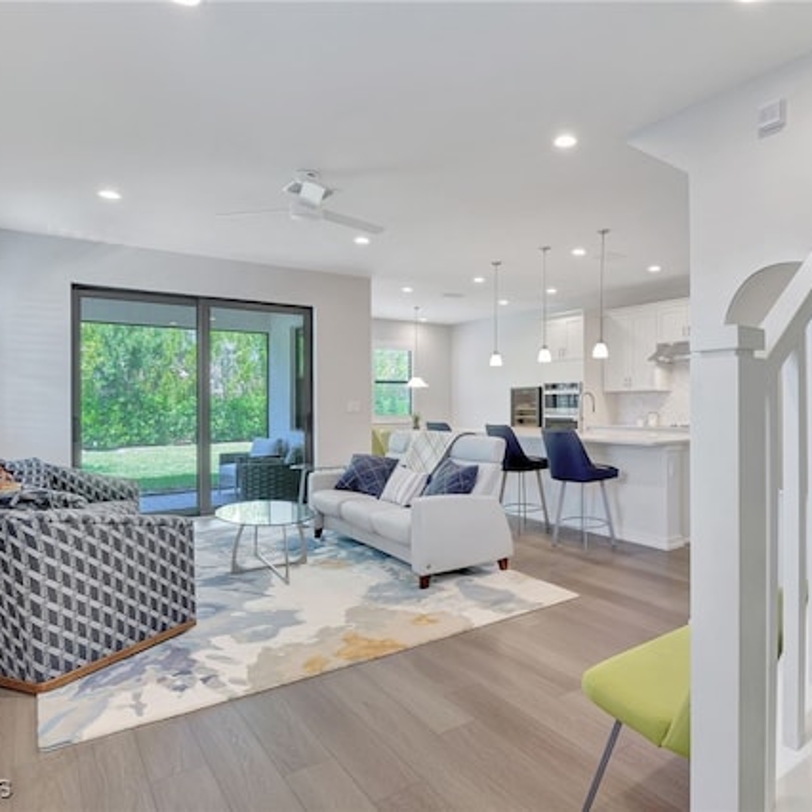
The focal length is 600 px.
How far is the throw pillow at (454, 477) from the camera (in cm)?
418.0
